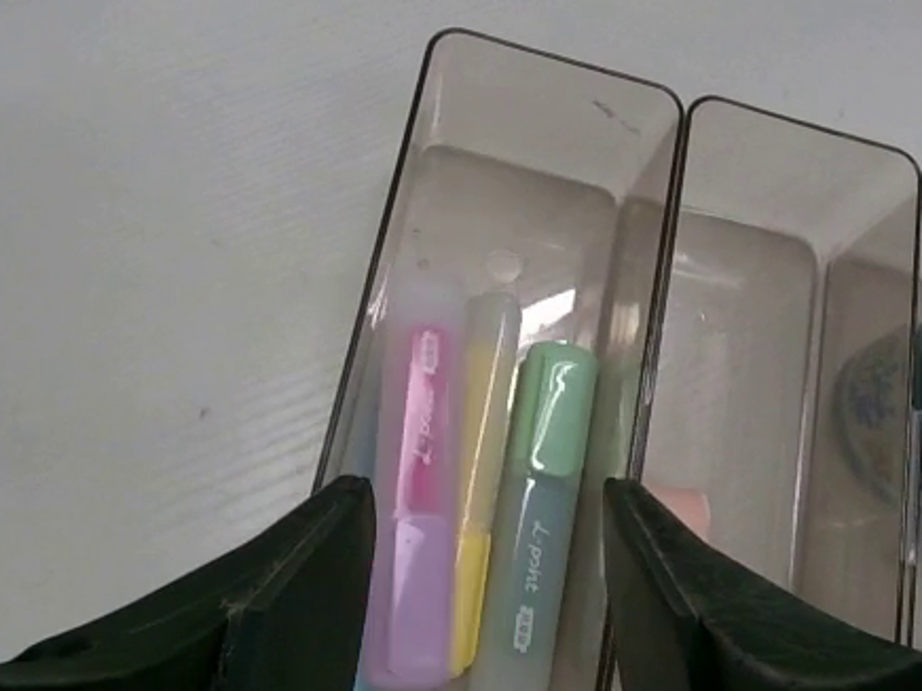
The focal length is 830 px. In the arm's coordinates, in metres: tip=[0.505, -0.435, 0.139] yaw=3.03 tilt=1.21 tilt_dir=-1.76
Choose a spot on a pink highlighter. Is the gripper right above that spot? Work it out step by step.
Pink highlighter: pixel (409, 632)
Where the gripper would land: (439, 554)
Gap right in the picture ≈ -0.008 m
Gap up in the picture ≈ -0.020 m
Picture right, in the arm's axes = (cos(yaw), sin(yaw)) = (cos(3.03), sin(3.03)) = (-0.994, 0.111)
Picture up, in the arm's axes = (-sin(yaw), cos(yaw)) = (-0.111, -0.994)
Move = gap right · picture right + gap up · picture up = -0.008 · (-0.994, 0.111) + (-0.020) · (-0.111, -0.994) = (0.010, 0.019) m
Goal = tip + move = (0.505, -0.435) + (0.010, 0.019) = (0.515, -0.416) m
Distance to move = √(0.010² + 0.019²) = 0.021 m
Lined up (within 0.02 m)? 0.021 ≥ 0.02, so no
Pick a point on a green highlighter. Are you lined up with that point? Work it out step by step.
Green highlighter: pixel (552, 400)
Where the gripper would land: (439, 554)
Gap right in the picture ≈ 0.034 m
Gap up in the picture ≈ 0.048 m
Picture right, in the arm's axes = (cos(yaw), sin(yaw)) = (cos(3.03), sin(3.03)) = (-0.994, 0.111)
Picture up, in the arm's axes = (-sin(yaw), cos(yaw)) = (-0.111, -0.994)
Move = gap right · picture right + gap up · picture up = 0.034 · (-0.994, 0.111) + 0.048 · (-0.111, -0.994) = (-0.039, -0.044) m
Goal = tip + move = (0.505, -0.435) + (-0.039, -0.044) = (0.466, -0.479) m
Distance to move = √((-0.039)² + (-0.044)²) = 0.059 m
Lined up (within 0.02 m)? 0.059 ≥ 0.02, so no
